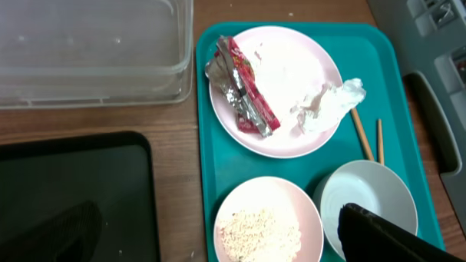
Question: If a crop mistakenly cut the white tissue out of the photo, which half was kept, right or left?
Answer: left

Question: Suppose a half-photo thumbnail must exclude the part of the teal tray located at x=355, y=44. Which half, right or left, should it show?
Answer: left

